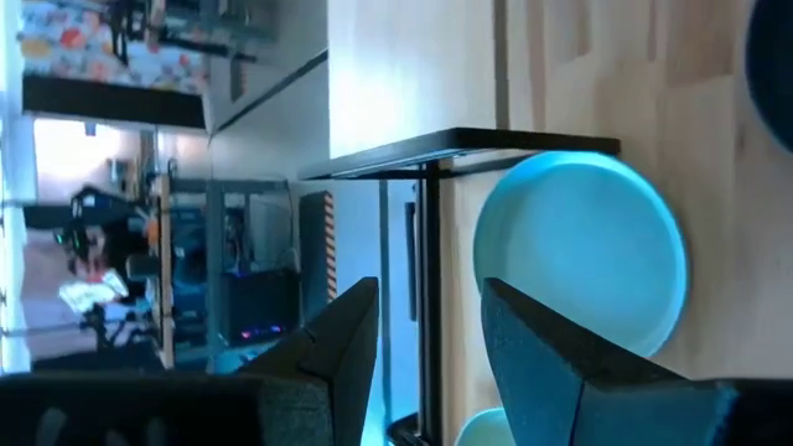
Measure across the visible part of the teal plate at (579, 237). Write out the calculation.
True size ≈ 17.4 cm
Edges: (487, 200), (686, 281)
Size in pixels = √((686 - 487)² + (281 - 200)²) = 215 px
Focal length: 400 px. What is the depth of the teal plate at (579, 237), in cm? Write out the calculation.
Distance from the camera = focal length · true size / size in pixels = 400 · 17.4 / 215 = 32.4 cm
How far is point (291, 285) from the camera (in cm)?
303.0
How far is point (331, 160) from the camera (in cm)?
31.0
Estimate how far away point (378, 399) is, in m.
2.226
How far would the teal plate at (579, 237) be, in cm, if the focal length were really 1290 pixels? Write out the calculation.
Distance from the camera = focal length · true size / size in pixels = 1290 · 17.4 / 215 = 104.4 cm
